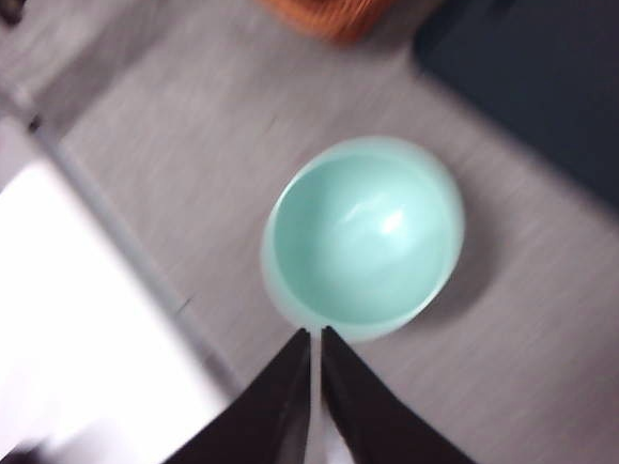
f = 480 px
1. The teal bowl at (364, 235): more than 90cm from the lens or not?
No.
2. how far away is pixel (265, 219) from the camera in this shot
Roughly 38.1cm.
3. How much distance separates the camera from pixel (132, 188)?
Pixel (132, 188) sits about 42.7cm away.
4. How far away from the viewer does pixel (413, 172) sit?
About 31.7cm from the camera.
